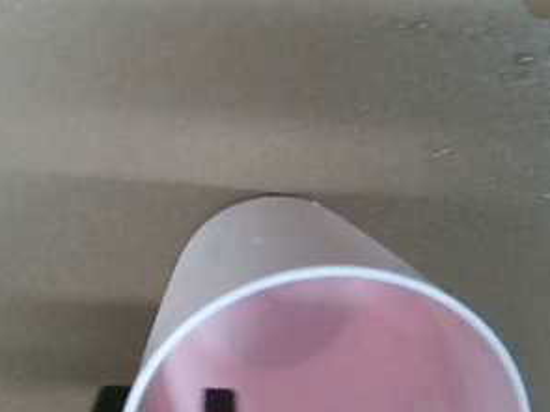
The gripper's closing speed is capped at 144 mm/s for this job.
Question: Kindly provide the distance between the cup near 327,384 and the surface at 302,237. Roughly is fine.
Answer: About 7 cm

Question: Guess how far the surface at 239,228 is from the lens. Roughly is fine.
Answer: About 17 cm

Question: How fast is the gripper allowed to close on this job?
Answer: At most 144 mm/s

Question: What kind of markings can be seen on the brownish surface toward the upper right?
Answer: Small droplet-like spots

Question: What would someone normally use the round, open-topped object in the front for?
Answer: It is normally used for holding a drink.

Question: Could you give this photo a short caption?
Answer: Close-up of a pink cup with a pale rim

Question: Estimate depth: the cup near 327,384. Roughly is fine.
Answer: About 20 cm

